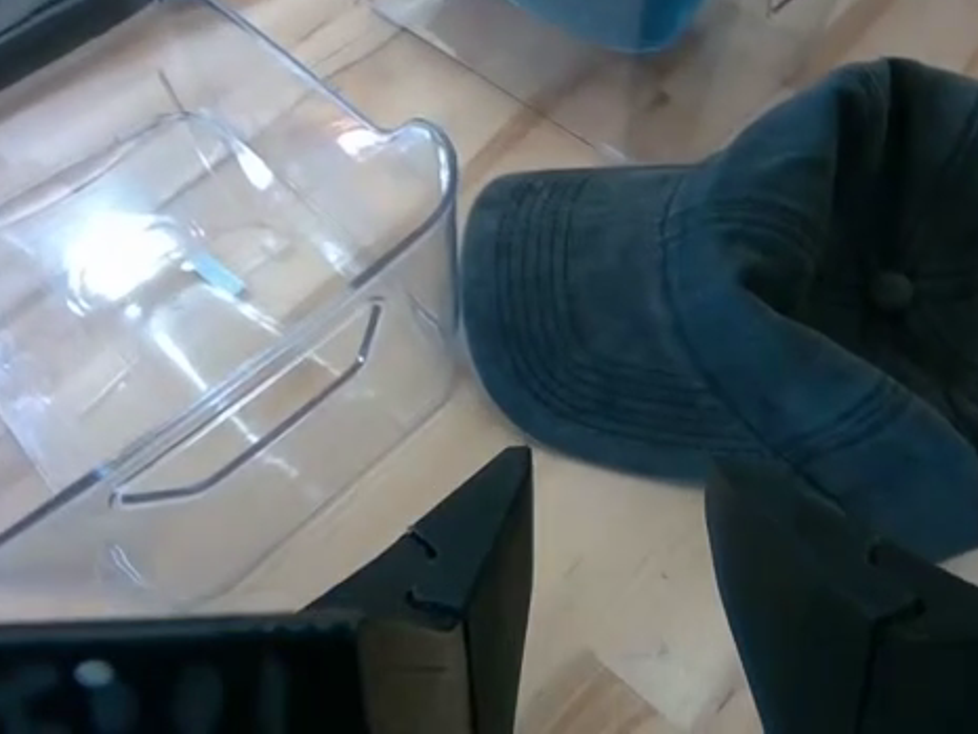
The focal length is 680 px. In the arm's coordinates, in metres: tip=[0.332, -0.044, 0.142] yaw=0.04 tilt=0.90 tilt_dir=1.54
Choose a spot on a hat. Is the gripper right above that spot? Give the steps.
Hat: at (833, 303)
Going straight down, the gripper lands at: (559, 633)
Error right in the image ≈ 0.110 m
Error up in the image ≈ 0.125 m
Image right, in the arm's axes = (cos(yaw), sin(yaw)) = (cos(0.04), sin(0.04)) = (0.999, 0.040)
Image up, in the arm's axes = (-sin(yaw), cos(yaw)) = (-0.040, 0.999)
Move = error right · image right + error up · image up = 0.110 · (0.999, 0.040) + 0.125 · (-0.040, 0.999) = (0.105, 0.129) m
Goal = tip + move = (0.332, -0.044) + (0.105, 0.129) = (0.437, 0.085) m
Length of the move = √(0.105² + 0.129²) = 0.166 m
Lined up (within 0.02 m)? 0.166 ≥ 0.02, so no
